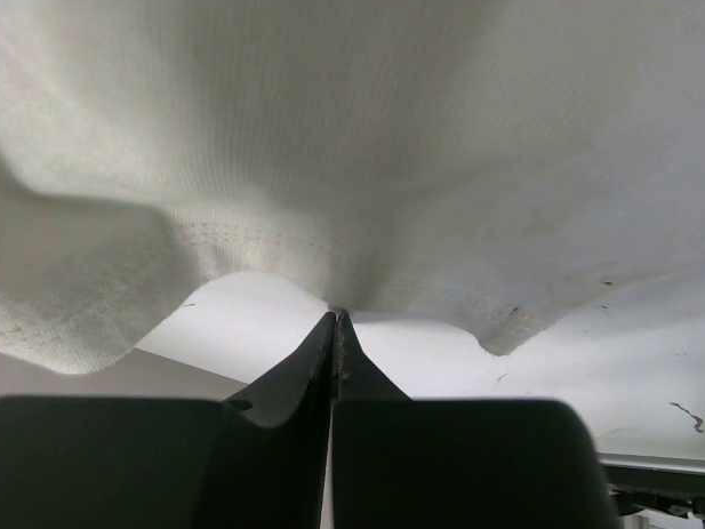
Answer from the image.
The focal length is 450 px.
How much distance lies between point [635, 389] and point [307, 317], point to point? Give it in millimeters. 110 millimeters
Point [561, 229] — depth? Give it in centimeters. 8 centimeters
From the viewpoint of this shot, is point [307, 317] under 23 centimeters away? yes
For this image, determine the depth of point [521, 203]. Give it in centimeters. 7 centimeters
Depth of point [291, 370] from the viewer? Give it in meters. 0.09 meters
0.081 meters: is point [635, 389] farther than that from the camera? yes
